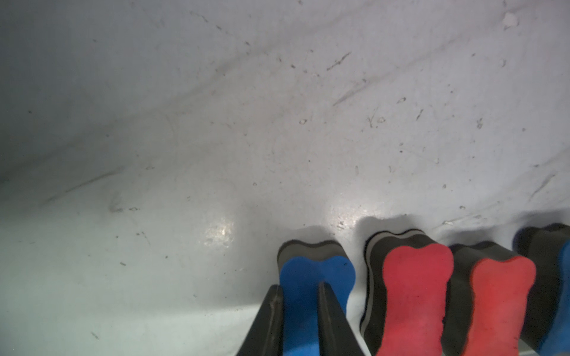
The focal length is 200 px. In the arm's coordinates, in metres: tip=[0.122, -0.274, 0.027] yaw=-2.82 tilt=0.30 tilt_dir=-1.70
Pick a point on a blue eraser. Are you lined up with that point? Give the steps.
Blue eraser: pixel (311, 271)
Where the gripper would land: (294, 291)
Gap right in the image ≈ 0.006 m
Gap up in the image ≈ 0.015 m
Image right, in the arm's axes = (cos(yaw), sin(yaw)) = (cos(-2.82), sin(-2.82)) = (-0.949, -0.316)
Image up, in the arm's axes = (-sin(yaw), cos(yaw)) = (0.316, -0.949)
Move = gap right × image right + gap up × image up = 0.006 × (-0.949, -0.316) + 0.015 × (0.316, -0.949) = (-0.001, -0.016) m
New position = tip + move = (0.122, -0.274) + (-0.001, -0.016) = (0.121, -0.290) m
Length of the move = √((-0.001)² + (-0.016)²) = 0.016 m
Lined up (within 0.02 m)? 0.016 < 0.02, so yes
